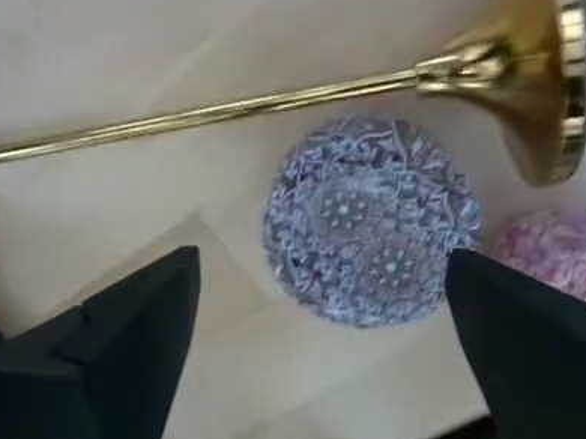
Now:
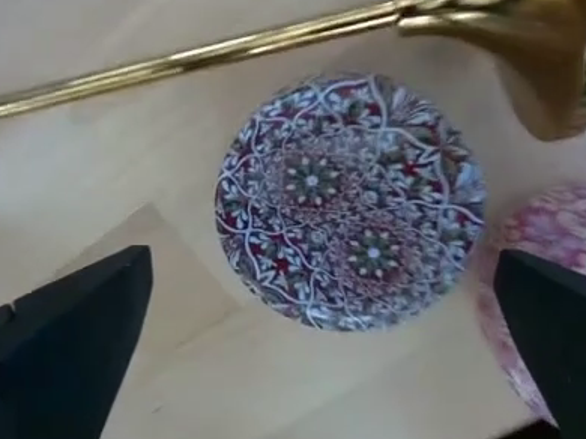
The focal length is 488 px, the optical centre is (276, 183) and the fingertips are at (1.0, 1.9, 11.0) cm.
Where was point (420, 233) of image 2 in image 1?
[430, 253]
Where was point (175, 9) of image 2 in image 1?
[223, 61]
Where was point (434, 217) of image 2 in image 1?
[441, 240]
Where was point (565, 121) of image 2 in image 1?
[548, 175]
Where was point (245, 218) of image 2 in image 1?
[288, 238]
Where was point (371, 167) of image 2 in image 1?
[392, 201]
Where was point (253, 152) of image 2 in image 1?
[297, 187]
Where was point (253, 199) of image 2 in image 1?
[295, 223]
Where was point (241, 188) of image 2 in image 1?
[286, 214]
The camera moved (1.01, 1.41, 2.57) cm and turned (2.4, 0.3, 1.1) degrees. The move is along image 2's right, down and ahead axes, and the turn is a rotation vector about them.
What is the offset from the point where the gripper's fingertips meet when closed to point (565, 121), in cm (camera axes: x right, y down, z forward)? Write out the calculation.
Match in image 1: (548, 175)
Lens distortion: small
Without the rotation = (548, 175) rotated by (-2.4, -0.3, -1.1) degrees = (545, 190)
Disparity in y = 190 - 121 = 69 px
Pixels from centre = 190 - 183 = 7 px
Depth = (focal length * move down - pixels from centre * move ahead) / disparity = (488 * 1.41 - 7 * 2.57) / 69 = (688.08 - 17.99) / 69 = 670.09 / 69 = 9.7 cm
Right of the camera = (x - centre x) * depth / focal length = (565 - 276) * 9.7 / 488 = 5.7 cm
Down from the camera = (y - centre y) * depth / focal length = (121 - 183) * 9.7 / 488 = -1.2 cm
Offset = (right, down, depth) - fingertips = (5.7, -1.2, 9.7) - (1.0, 1.9, 11.0) = (4.7, -3.1, -1.3) cm
Between the fingers? no
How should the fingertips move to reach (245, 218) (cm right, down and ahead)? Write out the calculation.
Match in image 1: (288, 238)
Lens distortion: small
Without the rotation = (288, 238) rotated by (-2.4, -0.3, -1.1) degrees = (287, 259)
Disparity in x = 287 - 245 = 42 px
Pixels from centre = 287 - 276 = 11 px
Depth = (focal length * move right - pixels from centre * move ahead) / disparity = (488 * 1.01 - 11 * 2.57) / 42 = (492.88 - 28.27) / 42 = 464.61 / 42 = 11.1 cm
Right of the camera = (x - centre x) * depth / focal length = (245 - 276) * 11.1 / 488 = -0.7 cm
Down from the camera = (y - centre y) * depth / focal length = (218 - 183) * 11.1 / 488 = 0.8 cm
Offset = (right, down, depth) - fingertips = (-0.7, 0.8, 11.1) - (1.0, 1.9, 11.0) = (-1.7, -1.1, 0.1) cm
Between the fingers? maybe
